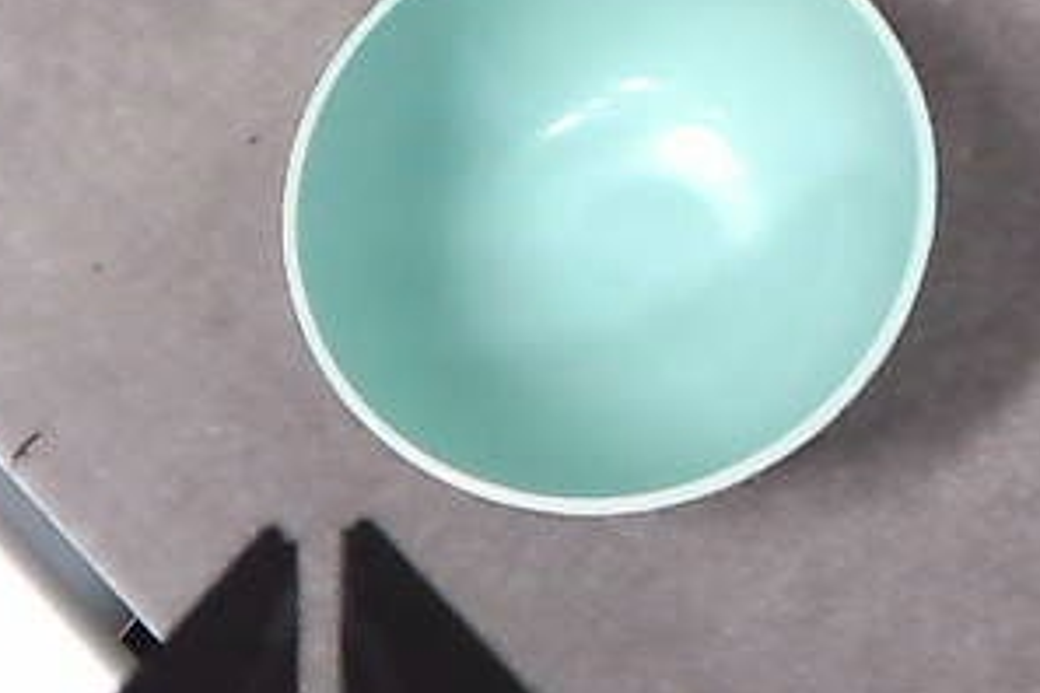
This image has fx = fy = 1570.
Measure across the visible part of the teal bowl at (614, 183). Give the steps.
True size ≈ 11.6 cm
Opposite edges: (285, 206), (933, 206)
Size in pixels = 933 − 285 = 648 px
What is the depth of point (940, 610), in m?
0.299
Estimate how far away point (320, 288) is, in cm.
30.2
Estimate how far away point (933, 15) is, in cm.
33.8
